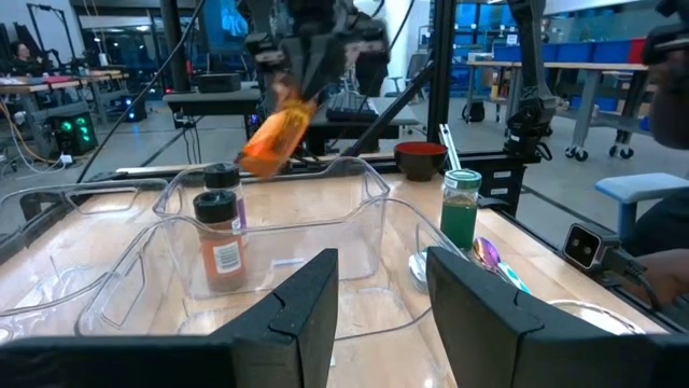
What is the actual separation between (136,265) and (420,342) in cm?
37.3

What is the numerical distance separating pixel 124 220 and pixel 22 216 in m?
0.189

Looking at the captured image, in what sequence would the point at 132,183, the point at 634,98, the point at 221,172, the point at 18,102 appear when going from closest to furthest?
the point at 221,172, the point at 132,183, the point at 634,98, the point at 18,102

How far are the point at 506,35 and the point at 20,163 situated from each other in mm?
5803

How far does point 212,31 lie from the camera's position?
1002mm

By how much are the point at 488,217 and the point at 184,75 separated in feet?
3.281

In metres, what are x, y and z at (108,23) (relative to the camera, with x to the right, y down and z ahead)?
(-2.853, -2.074, 4.104)

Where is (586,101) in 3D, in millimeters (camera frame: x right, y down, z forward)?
(2216, -887, 3202)

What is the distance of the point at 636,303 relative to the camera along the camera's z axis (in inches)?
14.61

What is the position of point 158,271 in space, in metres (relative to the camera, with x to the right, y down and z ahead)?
(-0.242, 0.094, 0.443)

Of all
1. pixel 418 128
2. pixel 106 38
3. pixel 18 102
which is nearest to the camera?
pixel 418 128

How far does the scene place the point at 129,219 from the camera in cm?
59.2

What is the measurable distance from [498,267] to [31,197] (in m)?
0.756

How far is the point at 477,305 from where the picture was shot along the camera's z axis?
0.072 metres

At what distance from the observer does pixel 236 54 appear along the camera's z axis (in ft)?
3.791

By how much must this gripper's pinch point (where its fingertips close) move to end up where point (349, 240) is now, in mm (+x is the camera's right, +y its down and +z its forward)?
(-8, 31, 290)

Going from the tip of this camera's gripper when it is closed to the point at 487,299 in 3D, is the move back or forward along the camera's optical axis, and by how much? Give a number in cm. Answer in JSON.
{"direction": "back", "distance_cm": 3.9}

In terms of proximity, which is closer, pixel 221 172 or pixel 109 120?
pixel 221 172

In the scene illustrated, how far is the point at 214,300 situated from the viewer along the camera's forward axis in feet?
1.274

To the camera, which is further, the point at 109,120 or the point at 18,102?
the point at 109,120

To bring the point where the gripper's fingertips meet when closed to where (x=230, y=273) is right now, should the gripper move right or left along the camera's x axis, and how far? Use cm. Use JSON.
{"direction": "left", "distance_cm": 13.9}

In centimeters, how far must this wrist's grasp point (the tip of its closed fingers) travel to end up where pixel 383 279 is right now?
32.4

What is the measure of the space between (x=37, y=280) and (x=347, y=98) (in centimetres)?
94.4

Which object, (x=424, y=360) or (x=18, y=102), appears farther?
(x=18, y=102)

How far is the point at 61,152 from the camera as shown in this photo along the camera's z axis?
3.658 m

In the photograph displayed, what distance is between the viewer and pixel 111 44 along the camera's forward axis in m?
4.179

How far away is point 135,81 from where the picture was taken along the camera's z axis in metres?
4.379
